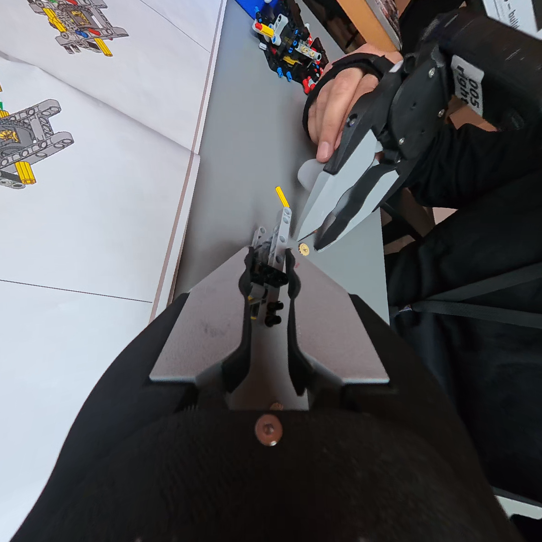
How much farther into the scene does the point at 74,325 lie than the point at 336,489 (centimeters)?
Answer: Along the depth axis, the point at 74,325 lies beyond the point at 336,489 by 6.8 cm.
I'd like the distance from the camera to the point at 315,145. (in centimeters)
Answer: Relative to the camera, the point at 315,145 sits at a depth of 29.8 cm.
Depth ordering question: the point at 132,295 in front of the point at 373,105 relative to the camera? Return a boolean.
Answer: True
